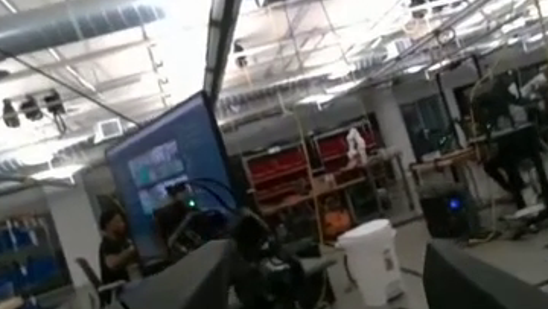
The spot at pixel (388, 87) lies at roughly 574.0 centimeters from the camera.
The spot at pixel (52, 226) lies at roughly 523.5 centimeters from the camera.
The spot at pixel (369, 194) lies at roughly 566.7 centimeters from the camera.
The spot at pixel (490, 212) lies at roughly 517.3 centimeters from the camera.
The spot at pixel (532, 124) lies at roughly 481.0 centimeters from the camera.
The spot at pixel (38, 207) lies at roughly 523.9 centimeters from the camera.
